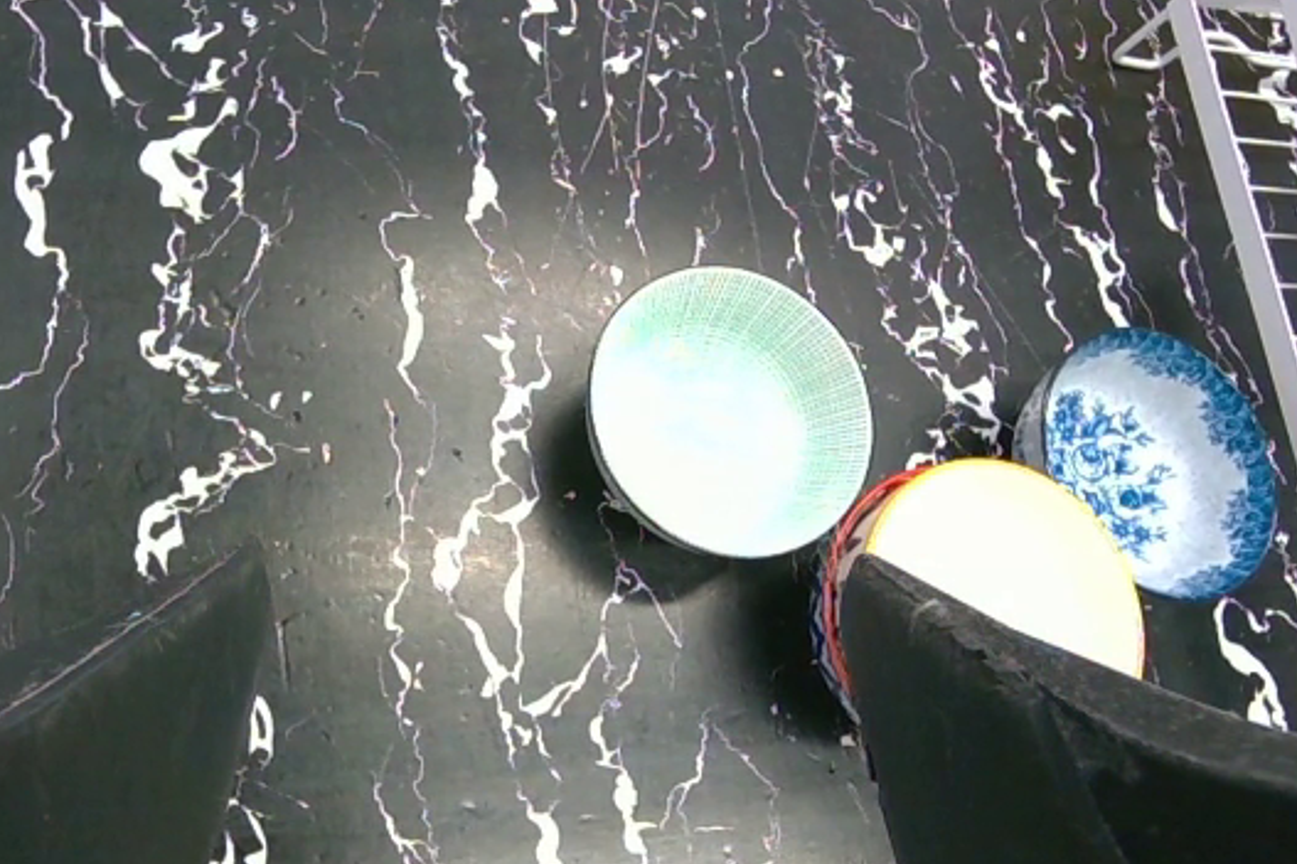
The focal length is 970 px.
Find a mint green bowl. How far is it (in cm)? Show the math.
Pixel: (724, 404)
Edge pixels: (729, 269), (729, 555)
Apparent span = 555 - 269 = 286 px
Physical span ≈ 10.9 cm
Depth = focal length * physical span / apparent span = 970 * 10.9 / 286 = 37.0 cm
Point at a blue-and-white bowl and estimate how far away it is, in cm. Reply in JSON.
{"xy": [1140, 424], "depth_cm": 44.3}
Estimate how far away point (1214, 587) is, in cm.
38.7
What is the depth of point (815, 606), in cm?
35.7
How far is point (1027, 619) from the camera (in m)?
0.348
